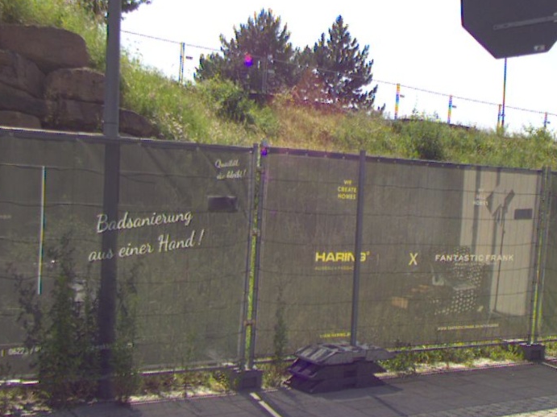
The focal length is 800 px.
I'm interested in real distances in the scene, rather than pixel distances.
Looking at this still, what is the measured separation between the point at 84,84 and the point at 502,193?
6.08m

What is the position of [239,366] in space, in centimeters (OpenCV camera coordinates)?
(-33, 128, 666)

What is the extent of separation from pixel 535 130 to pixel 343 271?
35492mm

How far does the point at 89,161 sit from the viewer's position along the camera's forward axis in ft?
19.5

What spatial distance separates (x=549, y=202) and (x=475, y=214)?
39.4 inches

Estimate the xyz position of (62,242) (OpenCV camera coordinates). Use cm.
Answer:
(-159, 24, 587)

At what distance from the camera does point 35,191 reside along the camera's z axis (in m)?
5.72

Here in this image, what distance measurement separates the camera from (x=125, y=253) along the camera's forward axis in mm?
6099

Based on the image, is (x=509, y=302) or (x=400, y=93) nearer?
(x=509, y=302)

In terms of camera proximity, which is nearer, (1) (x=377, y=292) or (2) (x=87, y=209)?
(2) (x=87, y=209)

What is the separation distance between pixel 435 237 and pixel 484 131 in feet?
99.3

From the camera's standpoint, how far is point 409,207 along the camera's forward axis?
750 cm

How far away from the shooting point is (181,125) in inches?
467

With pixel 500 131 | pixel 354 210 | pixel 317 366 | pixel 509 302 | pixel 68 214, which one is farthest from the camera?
pixel 500 131

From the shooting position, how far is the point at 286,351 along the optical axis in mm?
6906

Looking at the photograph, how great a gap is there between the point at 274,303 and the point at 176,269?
99 cm

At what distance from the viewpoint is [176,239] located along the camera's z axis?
624cm

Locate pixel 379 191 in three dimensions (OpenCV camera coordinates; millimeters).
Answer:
(924, -140, 7324)

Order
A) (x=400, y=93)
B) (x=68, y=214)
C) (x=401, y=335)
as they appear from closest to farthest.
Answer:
(x=68, y=214) → (x=401, y=335) → (x=400, y=93)

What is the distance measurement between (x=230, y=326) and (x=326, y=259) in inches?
42.2

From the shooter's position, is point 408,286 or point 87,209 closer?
point 87,209

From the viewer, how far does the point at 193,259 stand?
635 cm

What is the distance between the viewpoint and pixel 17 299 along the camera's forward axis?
18.7 feet
